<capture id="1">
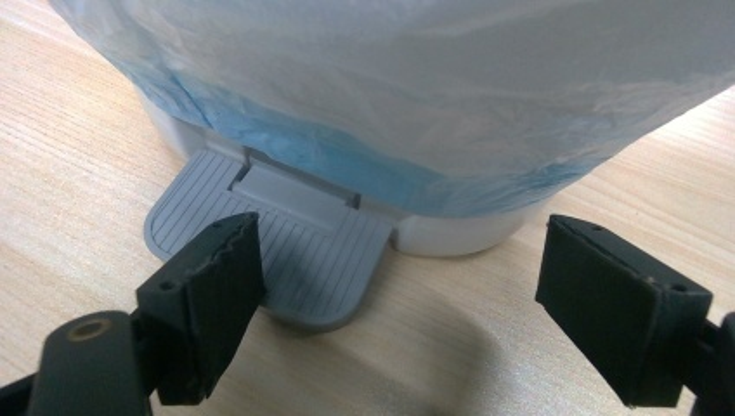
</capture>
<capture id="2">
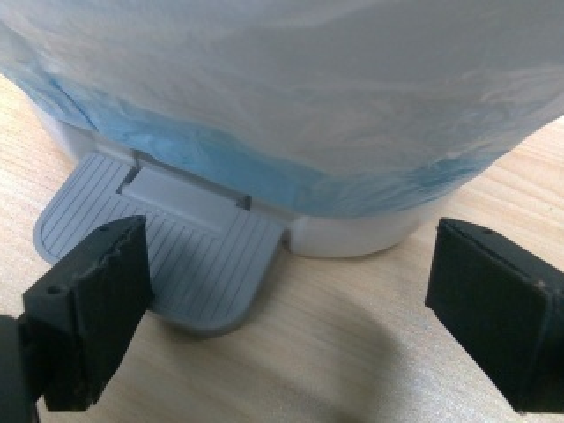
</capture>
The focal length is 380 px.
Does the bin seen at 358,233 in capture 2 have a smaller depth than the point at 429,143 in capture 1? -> nope
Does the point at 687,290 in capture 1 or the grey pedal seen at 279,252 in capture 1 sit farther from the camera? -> the grey pedal seen at 279,252 in capture 1
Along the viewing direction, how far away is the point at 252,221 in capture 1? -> 0.085 m
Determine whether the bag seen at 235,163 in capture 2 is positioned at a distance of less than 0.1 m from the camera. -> yep
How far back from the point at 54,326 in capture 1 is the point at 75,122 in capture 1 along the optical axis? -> 0.044 m
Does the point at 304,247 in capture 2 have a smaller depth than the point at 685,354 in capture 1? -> nope
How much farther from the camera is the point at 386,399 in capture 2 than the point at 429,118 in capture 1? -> 0.047 m
